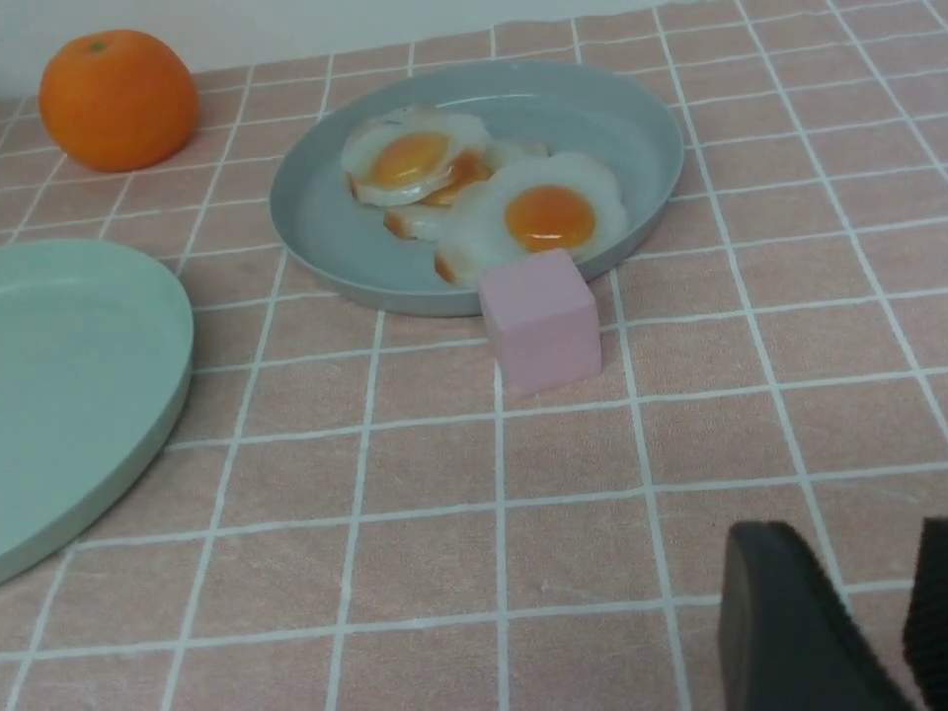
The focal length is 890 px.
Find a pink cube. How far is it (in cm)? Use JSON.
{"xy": [543, 322], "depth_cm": 29.7}
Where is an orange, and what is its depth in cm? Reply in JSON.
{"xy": [118, 100], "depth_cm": 44.4}
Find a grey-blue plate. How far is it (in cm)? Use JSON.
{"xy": [596, 109], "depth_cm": 44.6}
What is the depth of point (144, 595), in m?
0.281
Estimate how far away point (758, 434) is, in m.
0.294
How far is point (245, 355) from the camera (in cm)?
35.8
